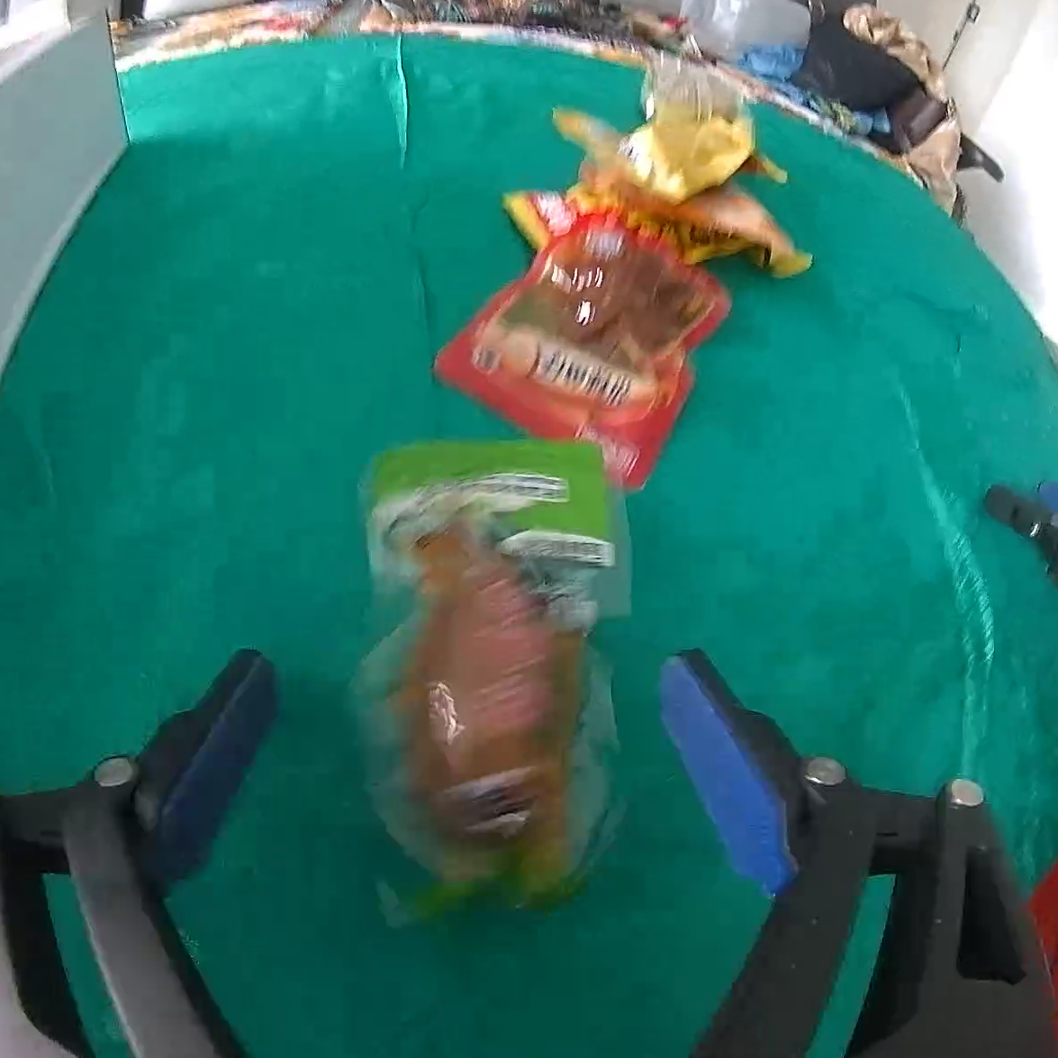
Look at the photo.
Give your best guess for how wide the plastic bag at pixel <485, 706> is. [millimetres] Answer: 60 millimetres.
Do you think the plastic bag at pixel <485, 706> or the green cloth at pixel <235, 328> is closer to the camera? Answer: The plastic bag.
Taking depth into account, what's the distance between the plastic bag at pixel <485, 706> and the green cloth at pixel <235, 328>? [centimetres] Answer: 14.8 centimetres.
